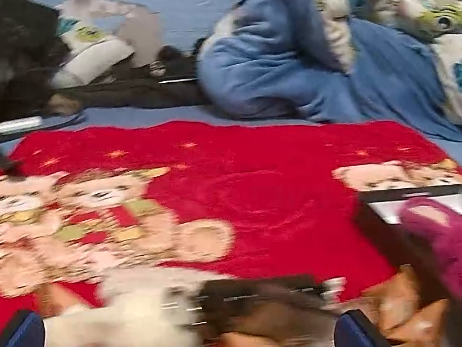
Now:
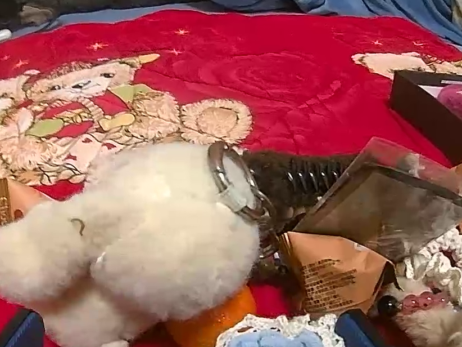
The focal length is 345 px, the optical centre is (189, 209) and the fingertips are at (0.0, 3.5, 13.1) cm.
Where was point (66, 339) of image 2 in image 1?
out of view
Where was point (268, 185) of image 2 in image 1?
[214, 304]
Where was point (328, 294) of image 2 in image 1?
out of view
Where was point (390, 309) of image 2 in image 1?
out of view
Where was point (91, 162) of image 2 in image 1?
[105, 269]
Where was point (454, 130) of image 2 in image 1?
[396, 247]
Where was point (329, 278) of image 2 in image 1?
out of view
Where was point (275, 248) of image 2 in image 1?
[219, 342]
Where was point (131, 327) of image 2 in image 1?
out of view
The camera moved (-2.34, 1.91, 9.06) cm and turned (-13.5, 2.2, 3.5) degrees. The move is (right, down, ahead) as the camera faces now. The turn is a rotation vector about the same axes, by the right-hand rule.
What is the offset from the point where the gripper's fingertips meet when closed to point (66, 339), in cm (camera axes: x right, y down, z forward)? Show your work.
Match in image 1: out of view, so can't triangulate
Depth by eye: about 12.4 cm
Right of the camera: about -4.9 cm
Down from the camera: about 5.2 cm
Offset = (right, down, depth) - fingertips = (-4.9, 5.2, 12.4) - (0.0, 3.5, 13.1) = (-4.9, 1.7, -0.7) cm
Between the fingers? maybe
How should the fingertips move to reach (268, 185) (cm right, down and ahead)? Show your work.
Match in image 1: (214, 304)
Lens distortion: small
Without the rotation = (214, 304) rotated by (13.5, -2.2, -3.5) degrees = (203, 219)
Shift in x = 203 - 268 = -65 px
Pixels from centre = 203 - 189 = 14 px
Depth = (focal length * move right - pixels from centre * move ahead) / shift = (345 * (-2.34) - 14 * 9.06) / (-65) = (-807.3 - 126.84) / (-65) = -934.14 / (-65) = 14.4 cm
Right of the camera = (x - centre x) * depth / focal length = (268 - 189) * 14.4 / 345 = 3.3 cm
Down from the camera = (y - centre y) * depth / focal length = (185 - 209) * 14.4 / 345 = -1.0 cm
Offset = (right, down, depth) - fingertips = (3.3, -1.0, 14.4) - (0.0, 3.5, 13.1) = (3.3, -4.5, 1.3) cm
Between the fingers? no
